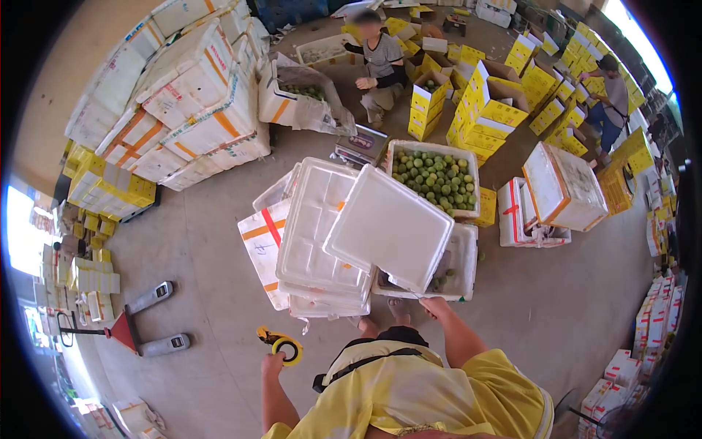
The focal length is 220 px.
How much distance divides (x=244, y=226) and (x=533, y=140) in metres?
2.678

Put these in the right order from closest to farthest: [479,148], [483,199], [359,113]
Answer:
[479,148] < [483,199] < [359,113]

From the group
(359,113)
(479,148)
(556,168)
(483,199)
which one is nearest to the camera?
(556,168)

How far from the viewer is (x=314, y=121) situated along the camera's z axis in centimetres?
144.5

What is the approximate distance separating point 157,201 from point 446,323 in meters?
2.341

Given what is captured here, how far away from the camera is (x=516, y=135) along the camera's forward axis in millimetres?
1712

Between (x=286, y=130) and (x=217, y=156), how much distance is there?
0.549 m

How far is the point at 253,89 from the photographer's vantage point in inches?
51.09

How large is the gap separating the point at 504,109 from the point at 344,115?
1073mm

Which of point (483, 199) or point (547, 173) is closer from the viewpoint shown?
point (547, 173)

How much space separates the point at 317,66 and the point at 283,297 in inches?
69.28

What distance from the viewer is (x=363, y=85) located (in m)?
1.243

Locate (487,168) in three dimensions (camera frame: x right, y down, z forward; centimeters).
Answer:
(114.1, -40.8, 159.2)

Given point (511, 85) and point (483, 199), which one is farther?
point (483, 199)

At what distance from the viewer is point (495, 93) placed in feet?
2.733

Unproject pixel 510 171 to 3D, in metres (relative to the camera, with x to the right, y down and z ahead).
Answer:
(1.519, -0.435, 1.700)

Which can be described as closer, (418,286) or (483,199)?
(418,286)

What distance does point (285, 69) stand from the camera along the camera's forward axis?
1.311m

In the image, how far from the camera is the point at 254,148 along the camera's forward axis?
1.339 meters

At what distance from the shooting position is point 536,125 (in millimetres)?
1363

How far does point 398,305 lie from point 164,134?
178.3 centimetres

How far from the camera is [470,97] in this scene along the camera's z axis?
102.6 centimetres

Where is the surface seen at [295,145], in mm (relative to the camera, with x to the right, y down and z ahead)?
(-431, -558, 1655)
